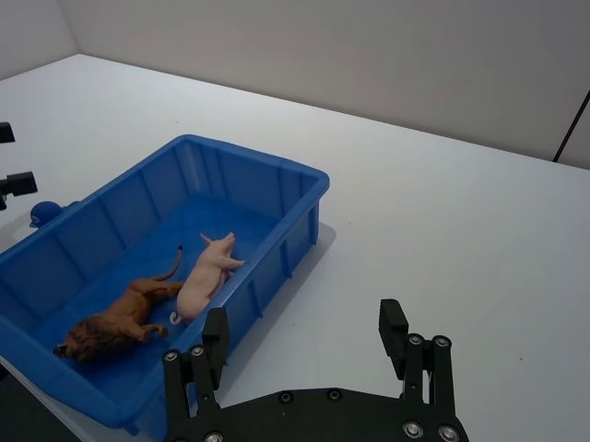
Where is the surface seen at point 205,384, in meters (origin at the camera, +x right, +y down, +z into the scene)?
(-0.033, 0.060, 0.133)

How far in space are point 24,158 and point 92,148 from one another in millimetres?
91

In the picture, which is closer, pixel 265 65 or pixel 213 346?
pixel 213 346

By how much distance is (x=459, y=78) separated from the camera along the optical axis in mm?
448

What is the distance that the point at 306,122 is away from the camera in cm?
53.7

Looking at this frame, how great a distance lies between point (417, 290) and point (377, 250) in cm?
5.4

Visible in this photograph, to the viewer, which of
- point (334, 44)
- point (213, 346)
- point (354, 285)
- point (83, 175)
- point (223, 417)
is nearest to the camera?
point (223, 417)

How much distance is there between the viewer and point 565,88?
39.7 centimetres

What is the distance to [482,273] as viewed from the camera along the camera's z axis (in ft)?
1.06

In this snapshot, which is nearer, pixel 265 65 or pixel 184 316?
pixel 184 316

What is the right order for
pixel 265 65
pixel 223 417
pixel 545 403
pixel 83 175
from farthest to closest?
pixel 265 65, pixel 83 175, pixel 545 403, pixel 223 417

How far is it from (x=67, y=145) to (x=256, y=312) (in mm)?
415

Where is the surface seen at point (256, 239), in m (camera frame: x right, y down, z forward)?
(-0.037, 0.018, 0.363)

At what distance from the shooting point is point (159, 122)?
21.81 inches

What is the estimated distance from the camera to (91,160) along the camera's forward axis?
488 millimetres

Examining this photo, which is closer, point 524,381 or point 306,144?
point 524,381

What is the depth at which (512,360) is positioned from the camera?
26.5 cm

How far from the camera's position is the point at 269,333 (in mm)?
290

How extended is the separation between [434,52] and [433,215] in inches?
8.42

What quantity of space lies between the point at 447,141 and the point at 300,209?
29.1 centimetres

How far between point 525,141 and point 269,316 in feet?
1.28

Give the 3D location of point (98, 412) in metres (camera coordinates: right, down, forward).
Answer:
(-0.100, 0.098, 0.184)

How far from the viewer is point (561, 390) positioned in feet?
0.81
